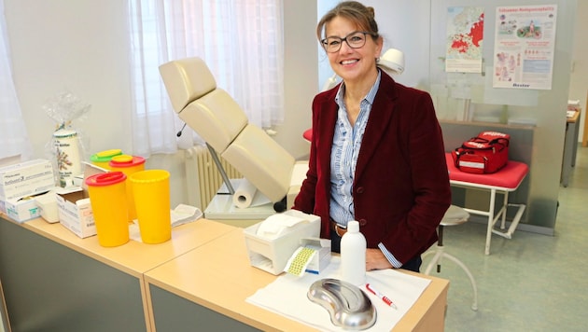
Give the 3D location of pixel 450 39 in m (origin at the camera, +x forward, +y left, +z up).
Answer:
(3.91, -1.25, 1.01)

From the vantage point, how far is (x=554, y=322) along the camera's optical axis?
8.67 feet

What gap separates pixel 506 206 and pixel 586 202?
1.19 meters

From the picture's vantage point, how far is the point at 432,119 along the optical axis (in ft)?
4.93

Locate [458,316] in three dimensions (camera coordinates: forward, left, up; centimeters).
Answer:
(273, -92, -84)

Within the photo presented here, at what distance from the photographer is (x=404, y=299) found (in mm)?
1349

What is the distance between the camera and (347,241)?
138 centimetres

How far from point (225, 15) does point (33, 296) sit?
2.33 m

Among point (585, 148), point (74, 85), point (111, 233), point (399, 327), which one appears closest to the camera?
point (399, 327)

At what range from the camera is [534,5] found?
351 centimetres

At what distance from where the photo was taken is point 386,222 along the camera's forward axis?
1599 millimetres

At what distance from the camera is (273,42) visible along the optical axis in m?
4.13

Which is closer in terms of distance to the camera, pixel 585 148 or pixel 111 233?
pixel 111 233

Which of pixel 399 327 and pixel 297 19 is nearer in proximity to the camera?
pixel 399 327

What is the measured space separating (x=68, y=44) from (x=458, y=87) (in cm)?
288

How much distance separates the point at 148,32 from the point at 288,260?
7.06ft

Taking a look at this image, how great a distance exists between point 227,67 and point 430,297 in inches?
107

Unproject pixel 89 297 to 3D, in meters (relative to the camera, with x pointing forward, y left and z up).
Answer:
(1.82, 0.76, -0.49)

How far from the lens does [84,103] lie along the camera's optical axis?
2768 mm

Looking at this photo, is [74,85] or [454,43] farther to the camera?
[454,43]

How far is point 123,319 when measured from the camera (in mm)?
1694

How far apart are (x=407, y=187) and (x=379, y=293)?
0.37m

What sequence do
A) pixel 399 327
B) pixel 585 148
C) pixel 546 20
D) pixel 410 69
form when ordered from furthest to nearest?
pixel 585 148 → pixel 410 69 → pixel 546 20 → pixel 399 327
